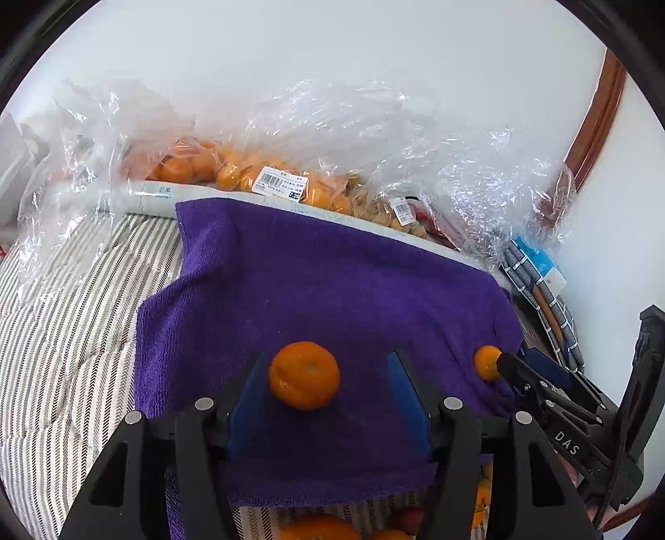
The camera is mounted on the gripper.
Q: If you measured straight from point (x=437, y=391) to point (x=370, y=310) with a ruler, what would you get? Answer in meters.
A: Straight line: 0.137 meters.
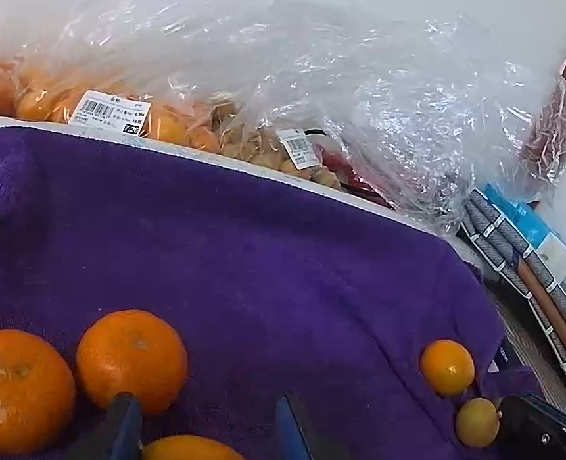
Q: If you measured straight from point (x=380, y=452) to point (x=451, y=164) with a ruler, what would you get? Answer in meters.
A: Straight line: 0.269 meters.
